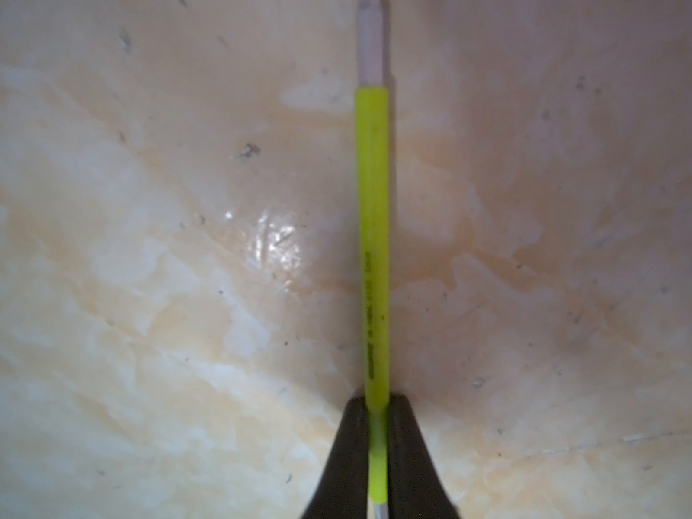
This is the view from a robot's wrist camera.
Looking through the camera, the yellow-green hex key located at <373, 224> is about 70 millimetres away.
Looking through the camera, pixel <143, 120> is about 71 millimetres away.
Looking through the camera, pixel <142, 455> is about 111 millimetres away.
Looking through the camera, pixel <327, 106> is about 66 millimetres away.
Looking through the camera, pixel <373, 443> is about 88 millimetres away.
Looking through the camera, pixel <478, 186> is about 68 millimetres away.
